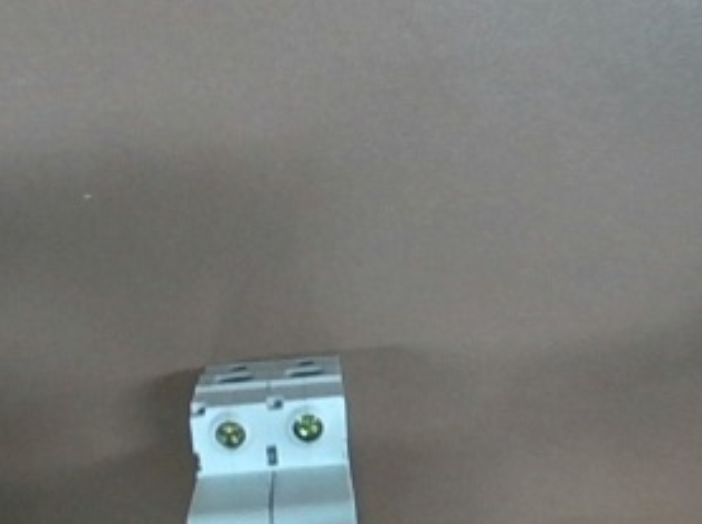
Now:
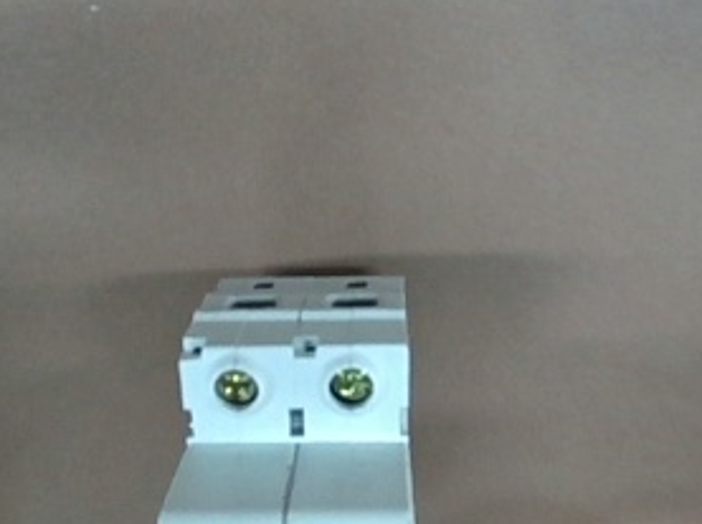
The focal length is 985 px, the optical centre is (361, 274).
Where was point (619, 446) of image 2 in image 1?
[517, 492]
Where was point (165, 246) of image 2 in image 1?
[152, 368]
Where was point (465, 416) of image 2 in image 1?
[395, 479]
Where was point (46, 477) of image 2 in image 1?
out of view
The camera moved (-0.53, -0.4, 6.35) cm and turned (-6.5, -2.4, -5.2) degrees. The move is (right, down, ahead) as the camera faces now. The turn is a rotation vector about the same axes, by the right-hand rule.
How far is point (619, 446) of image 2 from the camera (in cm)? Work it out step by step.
In image 1: (517, 492)
Lens distortion: small
Without the rotation = (517, 492) rotated by (6.5, 2.4, 5.2) degrees = (541, 393)
Parallax in x = 541 − 619 = -78 px
Pixels from centre = 541 − 361 = 180 px
Depth = (focal length × move right − pixels from centre × move ahead) / parallax = (985 × (-0.53) − 180 × 6.35) / (-78) = (-522.05 − 1143) / (-78) = -1665.05 / (-78) = 21.3 cm
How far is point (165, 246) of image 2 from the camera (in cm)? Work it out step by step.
In image 1: (152, 368)
Lens distortion: small
Without the rotation = (152, 368) rotated by (6.5, 2.4, 5.2) degrees = (193, 239)
Parallax in x = 193 − 165 = 28 px
Pixels from centre = 193 − 361 = -168 px
Depth = (focal length × move right − pixels from centre × move ahead) / parallax = (985 × (-0.53) − (-168) × 6.35) / 28 = (-522.05 − (-1066.8)) / 28 = 544.75 / 28 = 19.5 cm
